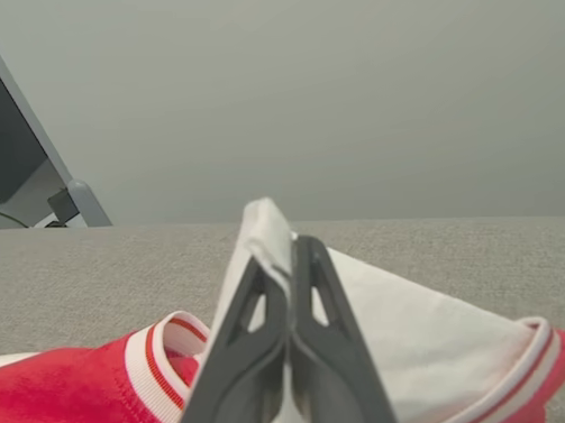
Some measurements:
3D distance between the surface at (425, 98) and the surface at (427, 274) = 29.9 centimeters
camera-to-surface at (167, 333) distance = 23.3 centimeters
the surface at (425, 98)-the surface at (449, 270) closer to camera = the surface at (449, 270)
line length the surface at (227, 156) to the surface at (167, 333) = 46.1 centimeters
depth reading for the surface at (91, 126) = 71.2 centimeters
sensor-to-surface at (227, 156) distance = 67.8 centimeters
measured depth of the surface at (477, 254) = 29.6 centimeters
the surface at (427, 274) depth (from camera) = 28.7 centimeters
